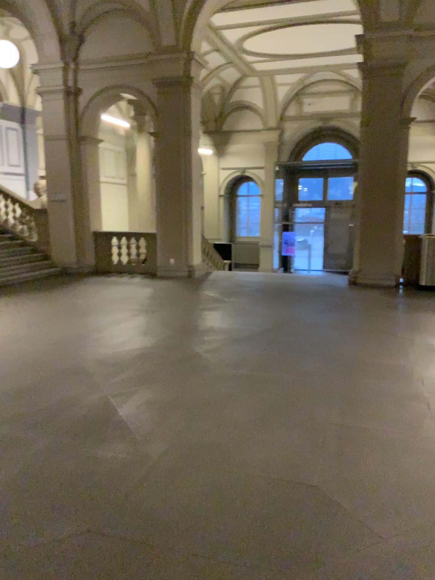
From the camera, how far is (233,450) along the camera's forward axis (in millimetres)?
3125

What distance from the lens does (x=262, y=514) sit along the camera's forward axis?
248 centimetres

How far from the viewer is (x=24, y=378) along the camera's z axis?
4.41m

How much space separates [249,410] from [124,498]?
4.53ft

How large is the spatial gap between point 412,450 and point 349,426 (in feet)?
1.57

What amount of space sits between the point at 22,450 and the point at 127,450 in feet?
2.22

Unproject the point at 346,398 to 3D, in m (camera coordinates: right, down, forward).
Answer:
(1.06, 0.94, 3.96)

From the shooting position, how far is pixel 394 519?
96.1 inches

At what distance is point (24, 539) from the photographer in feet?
7.50

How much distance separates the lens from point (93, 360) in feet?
16.1

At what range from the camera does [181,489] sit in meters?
2.70

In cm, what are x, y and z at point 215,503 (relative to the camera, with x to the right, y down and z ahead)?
(-1, 117, 258)

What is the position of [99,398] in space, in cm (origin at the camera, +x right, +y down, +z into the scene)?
(-96, 94, 397)

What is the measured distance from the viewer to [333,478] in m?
2.81

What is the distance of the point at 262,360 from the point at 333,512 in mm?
2499

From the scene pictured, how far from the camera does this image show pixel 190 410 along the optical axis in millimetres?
3758
